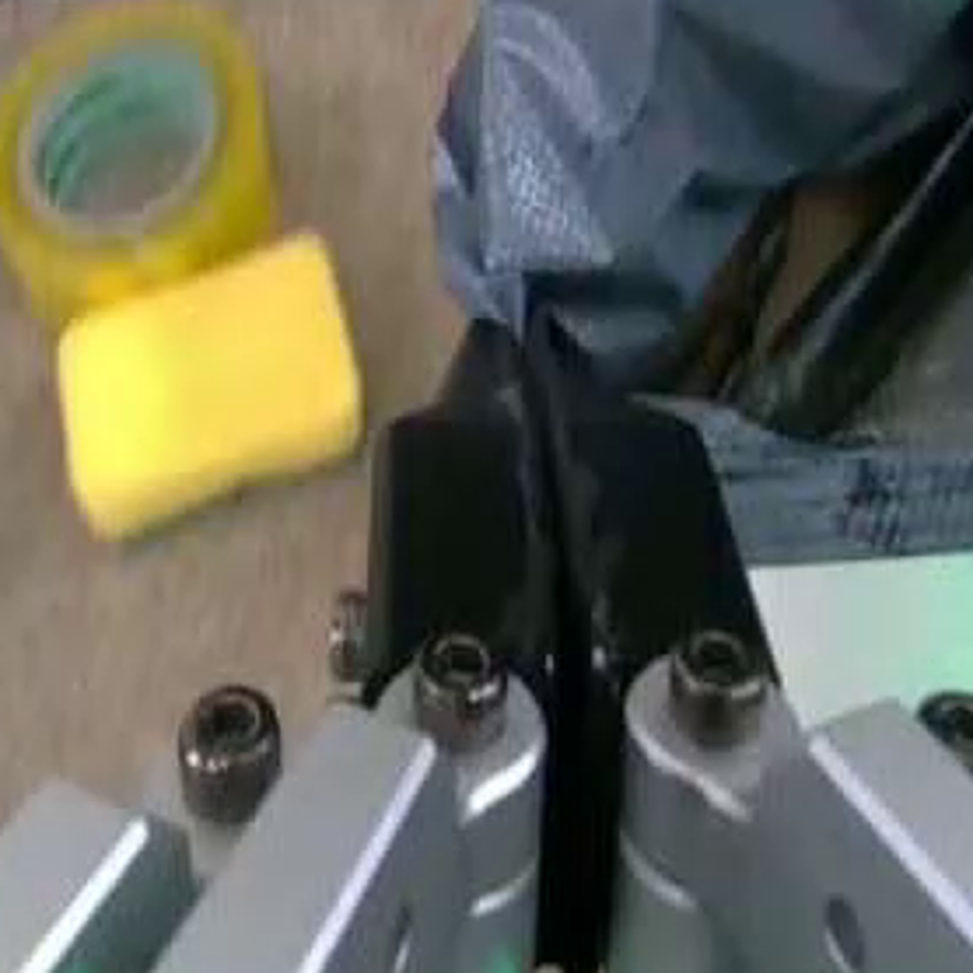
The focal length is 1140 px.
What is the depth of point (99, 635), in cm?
42.5
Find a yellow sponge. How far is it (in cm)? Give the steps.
Location: (208, 383)
Edges: (69, 438), (344, 335)
Apparent span = √((344 - 69)² + (438 - 335)²) = 294 px
Actual span ≈ 10.9 cm
Depth = focal length × actual span / apparent span = 1140 × 10.9 / 294 = 42.3 cm
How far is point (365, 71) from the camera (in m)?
0.537
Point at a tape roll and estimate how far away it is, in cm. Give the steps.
Location: (124, 145)
Edges: (74, 22), (172, 277)
Apparent span = √((172 - 74)² + (277 - 22)²) = 273 px
Actual span ≈ 11.6 cm
Depth = focal length × actual span / apparent span = 1140 × 11.6 / 273 = 48.4 cm
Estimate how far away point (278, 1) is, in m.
0.560
